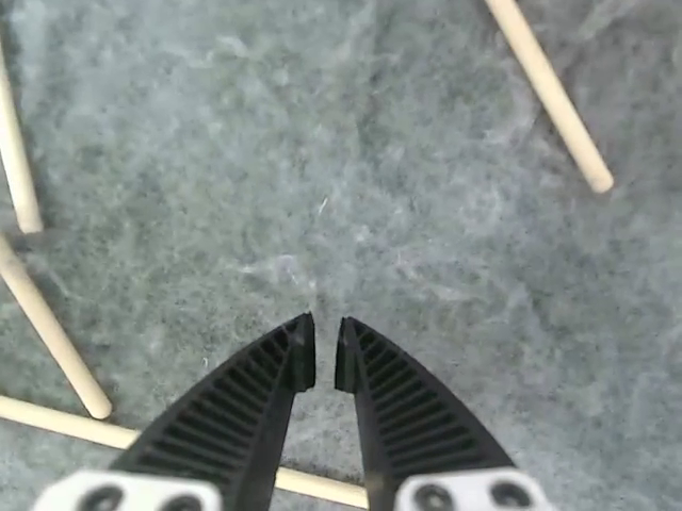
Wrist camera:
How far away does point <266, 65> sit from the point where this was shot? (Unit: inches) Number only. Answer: 5.5
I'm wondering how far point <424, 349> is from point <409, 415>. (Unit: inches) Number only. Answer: 2.2
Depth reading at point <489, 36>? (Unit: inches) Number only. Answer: 5.4
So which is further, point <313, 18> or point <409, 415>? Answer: point <313, 18>
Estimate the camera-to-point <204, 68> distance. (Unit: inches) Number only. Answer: 5.6
